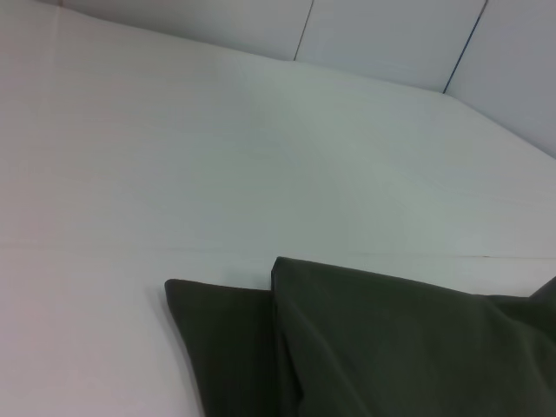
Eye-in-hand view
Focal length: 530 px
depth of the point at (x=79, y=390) Estimated at 0.235 metres.
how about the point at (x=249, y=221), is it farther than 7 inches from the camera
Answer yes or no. Yes
